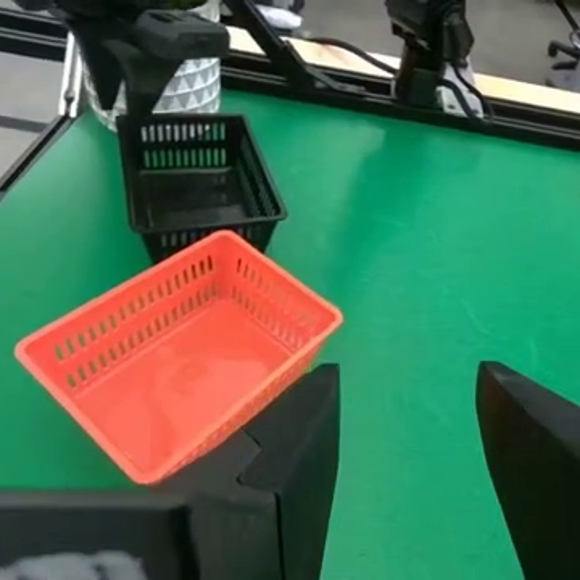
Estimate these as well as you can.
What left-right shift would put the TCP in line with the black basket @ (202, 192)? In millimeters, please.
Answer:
150 millimetres to the left.
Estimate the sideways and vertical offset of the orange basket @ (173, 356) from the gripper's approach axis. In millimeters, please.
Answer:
133 millimetres to the left, 103 millimetres down.
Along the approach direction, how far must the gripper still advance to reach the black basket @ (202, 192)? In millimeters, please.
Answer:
374 millimetres.
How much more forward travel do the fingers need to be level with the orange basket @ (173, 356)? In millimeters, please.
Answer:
213 millimetres.
